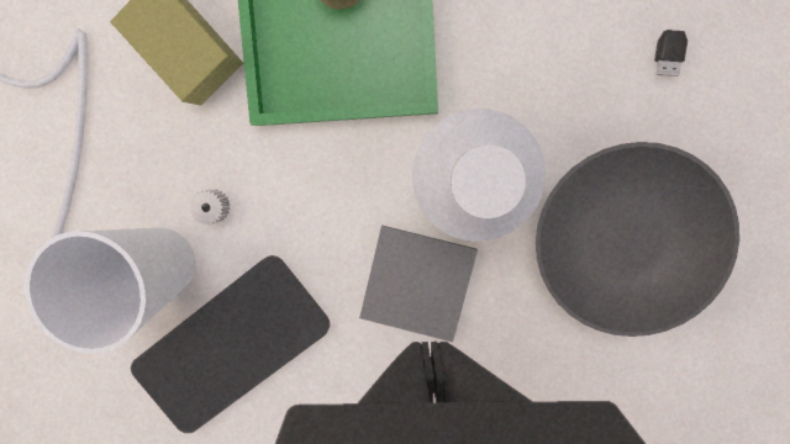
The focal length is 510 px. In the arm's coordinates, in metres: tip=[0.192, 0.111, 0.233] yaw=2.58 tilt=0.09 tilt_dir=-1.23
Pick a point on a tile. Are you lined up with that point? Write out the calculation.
Tile: pixel (417, 283)
Spot straight below the gripper: (431, 237)
Offset right in the picture ~ -0.009 m
Offset up in the picture ~ -0.033 m
Picture right, in the arm's axes = (cos(yaw), sin(yaw)) = (cos(2.58), sin(2.58)) = (-0.846, 0.533)
Picture up, in the arm's axes = (-sin(yaw), cos(yaw)) = (-0.533, -0.846)
Move = offset right * picture right + offset up * picture up = -0.009 * (-0.846, 0.533) + (-0.033) * (-0.533, -0.846) = (0.025, 0.023) m
Goal = tip + move = (0.192, 0.111) + (0.025, 0.023) = (0.217, 0.134) m
Distance to move = sqrt(0.025**2 + 0.023**2) = 0.034 m
Lined up (within 0.02 m)? 0.034 >= 0.02, so no
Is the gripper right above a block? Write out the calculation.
Block: pixel (178, 46)
Spot straight below the gripper: (431, 237)
Offset right in the picture ~ -0.165 m
Offset up in the picture ~ 0.133 m
Picture right, in the arm's axes = (cos(yaw), sin(yaw)) = (cos(2.58), sin(2.58)) = (-0.846, 0.533)
Picture up, in the arm's axes = (-sin(yaw), cos(yaw)) = (-0.533, -0.846)
Move = offset right * picture right + offset up * picture up = -0.165 * (-0.846, 0.533) + 0.133 * (-0.533, -0.846) = (0.069, -0.200) m
Goal = tip + move = (0.192, 0.111) + (0.069, -0.200) = (0.261, -0.089) m
Distance to move = sqrt(0.069**2 + (-0.200)**2) = 0.212 m
Lined up (within 0.02 m)? 0.212 >= 0.02, so no
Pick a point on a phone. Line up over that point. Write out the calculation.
Phone: pixel (231, 344)
Spot straight below the gripper: (431, 237)
Offset right in the picture ~ -0.150 m
Offset up in the picture ~ -0.080 m
Picture right, in the arm's axes = (cos(yaw), sin(yaw)) = (cos(2.58), sin(2.58)) = (-0.846, 0.533)
Picture up, in the arm's axes = (-sin(yaw), cos(yaw)) = (-0.533, -0.846)
Move = offset right * picture right + offset up * picture up = -0.150 * (-0.846, 0.533) + (-0.080) * (-0.533, -0.846) = (0.170, -0.012) m
Goal = tip + move = (0.192, 0.111) + (0.170, -0.012) = (0.362, 0.099) m
Distance to move = sqrt(0.170**2 + (-0.012)**2) = 0.170 m
Lined up already (within 0.02 m)? 0.170 >= 0.02, so no
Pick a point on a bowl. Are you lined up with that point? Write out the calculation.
Bowl: pixel (637, 238)
Spot straight below the gripper: (431, 237)
Offset right in the picture ~ 0.143 m
Offset up in the picture ~ -0.001 m
Picture right, in the arm's axes = (cos(yaw), sin(yaw)) = (cos(2.58), sin(2.58)) = (-0.846, 0.533)
Picture up, in the arm's axes = (-sin(yaw), cos(yaw)) = (-0.533, -0.846)
Move = offset right * picture right + offset up * picture up = 0.143 * (-0.846, 0.533) + (-0.001) * (-0.533, -0.846) = (-0.120, 0.077) m
Goal = tip + move = (0.192, 0.111) + (-0.120, 0.077) = (0.072, 0.188) m
Distance to move = sqrt((-0.120)**2 + 0.077**2) = 0.143 m
Lined up (within 0.02 m)? 0.143 >= 0.02, so no
